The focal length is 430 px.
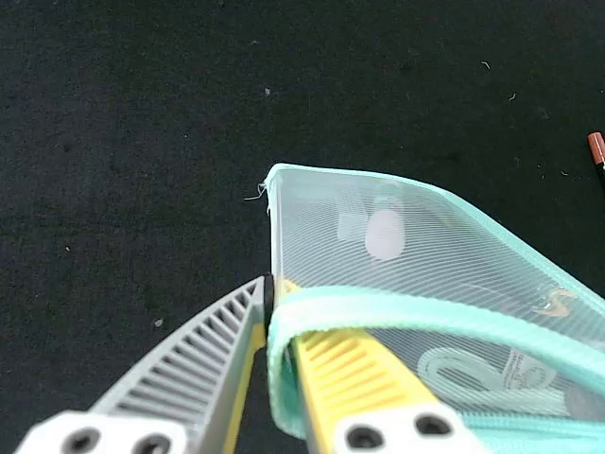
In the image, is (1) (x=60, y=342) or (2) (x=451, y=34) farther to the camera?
(2) (x=451, y=34)

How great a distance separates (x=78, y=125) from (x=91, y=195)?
5.2 cm

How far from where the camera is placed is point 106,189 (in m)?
0.28

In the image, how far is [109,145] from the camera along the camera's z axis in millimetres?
292

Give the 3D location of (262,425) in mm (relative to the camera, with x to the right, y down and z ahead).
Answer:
(-17, 118, 249)

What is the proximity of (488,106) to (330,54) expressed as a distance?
12.5cm

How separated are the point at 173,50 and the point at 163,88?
33mm

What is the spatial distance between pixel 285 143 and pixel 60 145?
0.494 feet

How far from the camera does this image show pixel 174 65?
31.4 centimetres

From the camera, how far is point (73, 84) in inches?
11.94

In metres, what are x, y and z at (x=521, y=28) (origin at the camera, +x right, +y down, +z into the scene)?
(0.186, -0.156, 0.350)

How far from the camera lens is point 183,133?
29.9cm

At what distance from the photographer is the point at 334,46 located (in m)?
0.33

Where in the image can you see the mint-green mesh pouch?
[424, 256]

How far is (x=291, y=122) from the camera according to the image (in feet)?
1.01

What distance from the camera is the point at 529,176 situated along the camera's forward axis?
31.2 centimetres

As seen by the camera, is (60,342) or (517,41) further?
(517,41)
